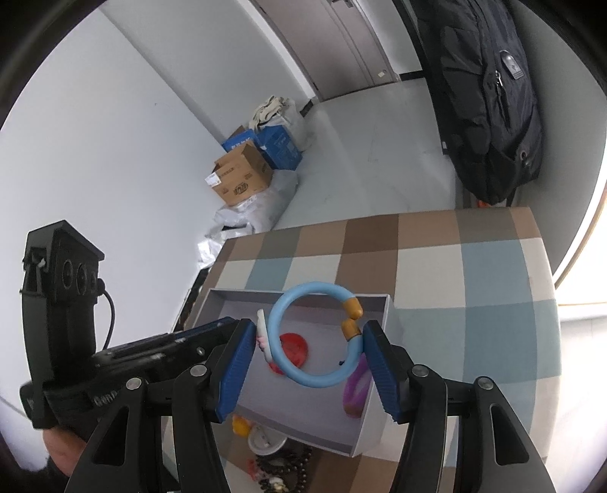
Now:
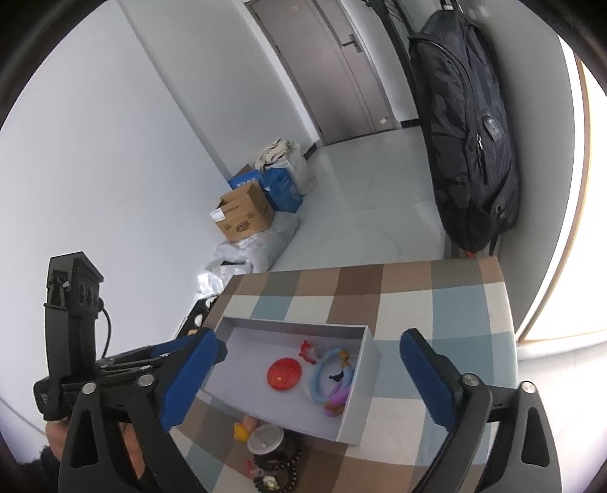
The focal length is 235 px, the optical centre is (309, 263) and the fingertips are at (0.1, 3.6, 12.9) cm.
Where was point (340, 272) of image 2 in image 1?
[346, 226]
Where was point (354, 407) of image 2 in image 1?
[376, 398]
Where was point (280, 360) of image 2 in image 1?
[282, 336]
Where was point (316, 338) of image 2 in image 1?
[325, 311]
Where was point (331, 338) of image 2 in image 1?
[343, 310]
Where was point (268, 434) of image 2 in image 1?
[270, 432]
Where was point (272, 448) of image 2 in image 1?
[276, 449]
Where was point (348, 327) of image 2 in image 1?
[364, 296]
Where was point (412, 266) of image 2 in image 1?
[434, 216]
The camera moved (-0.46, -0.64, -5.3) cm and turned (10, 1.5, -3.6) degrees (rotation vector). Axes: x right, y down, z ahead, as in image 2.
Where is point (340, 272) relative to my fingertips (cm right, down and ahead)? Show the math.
Same point in image 1: (346, 226)
Lens distortion: small
Without the rotation = (346, 226) rotated by (-10, -1.5, 3.6) degrees = (340, 270)
Disparity in y = 270 - 272 = -2 px, too small to triangulate
Depth by eye ~ 32.9 cm
Right of the camera = (x - centre x) * depth / focal length = (340 - 309) * 32.9 / 235 = 4.3 cm
Down from the camera = (y - centre y) * depth / focal length = (272 - 263) * 32.9 / 235 = 1.3 cm
Offset = (right, down, depth) - fingertips = (4.3, 1.3, 32.9) - (0.1, 3.6, 12.9) = (4.2, -2.3, 20.0) cm
Is that point where the fingertips would close? no
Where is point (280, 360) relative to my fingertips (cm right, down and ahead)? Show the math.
Same point in image 1: (282, 336)
Lens distortion: too large to triangulate
Depth by eye ~ 25.9 cm
Right of the camera ~ -3.5 cm
Down from the camera ~ 11.4 cm
Offset = (right, down, depth) - fingertips = (-3.5, 11.4, 25.9) - (0.1, 3.6, 12.9) = (-3.6, 7.8, 13.0) cm
Is that point where the fingertips would close? no
